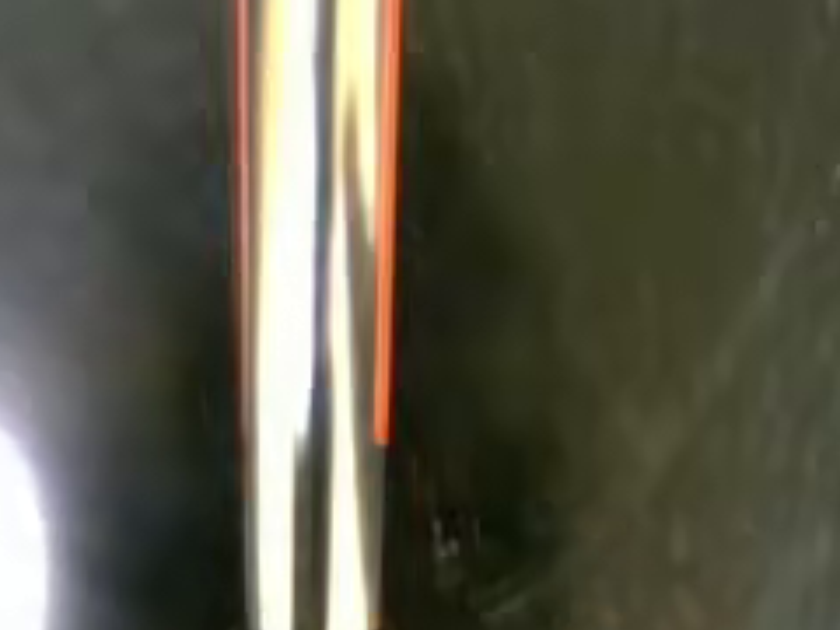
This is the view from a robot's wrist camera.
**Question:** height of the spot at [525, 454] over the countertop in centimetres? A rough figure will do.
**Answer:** Measured up from the countertop, the spot at [525, 454] is at 0 centimeters.

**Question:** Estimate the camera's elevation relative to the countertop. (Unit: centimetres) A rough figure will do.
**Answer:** The lens's height over the countertop is 10 centimeters.

